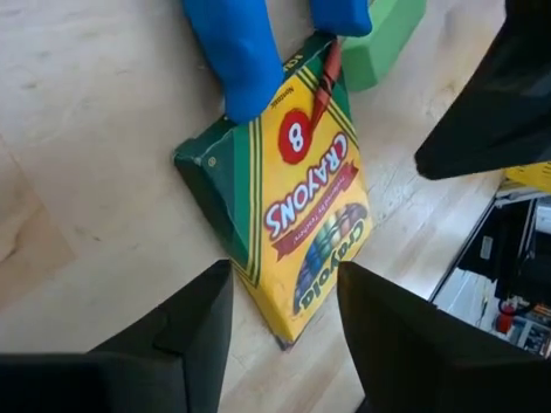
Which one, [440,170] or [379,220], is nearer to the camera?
[440,170]

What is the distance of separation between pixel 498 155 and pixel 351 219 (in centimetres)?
6.1

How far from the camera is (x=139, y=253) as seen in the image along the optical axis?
0.10 m

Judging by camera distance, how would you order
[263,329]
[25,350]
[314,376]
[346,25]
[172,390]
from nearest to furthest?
[172,390], [25,350], [346,25], [263,329], [314,376]

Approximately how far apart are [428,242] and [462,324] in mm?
246

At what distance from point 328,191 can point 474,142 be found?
0.05m

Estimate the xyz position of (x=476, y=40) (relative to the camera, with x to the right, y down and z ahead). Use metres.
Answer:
(0.139, -0.115, 0.271)

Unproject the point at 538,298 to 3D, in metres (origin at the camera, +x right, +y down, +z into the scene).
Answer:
(0.404, 0.142, 0.603)

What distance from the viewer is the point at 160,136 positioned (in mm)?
98

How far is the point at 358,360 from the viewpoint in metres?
0.09

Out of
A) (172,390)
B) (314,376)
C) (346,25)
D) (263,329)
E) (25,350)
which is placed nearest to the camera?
(172,390)

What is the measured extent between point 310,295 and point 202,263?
5.8 cm

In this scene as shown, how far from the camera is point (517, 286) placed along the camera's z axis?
0.62 m

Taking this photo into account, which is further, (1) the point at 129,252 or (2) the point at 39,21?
(1) the point at 129,252

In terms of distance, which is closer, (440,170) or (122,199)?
(122,199)

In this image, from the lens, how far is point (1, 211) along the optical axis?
0.07 meters

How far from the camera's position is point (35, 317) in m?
0.08

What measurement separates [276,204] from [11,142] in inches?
3.06

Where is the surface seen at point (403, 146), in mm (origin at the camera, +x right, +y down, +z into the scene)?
(72, -34, 219)

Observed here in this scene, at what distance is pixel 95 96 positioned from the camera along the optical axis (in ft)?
0.27

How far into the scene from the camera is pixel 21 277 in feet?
0.26

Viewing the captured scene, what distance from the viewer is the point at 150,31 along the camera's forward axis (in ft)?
0.29

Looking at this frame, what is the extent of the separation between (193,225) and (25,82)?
2.28 inches
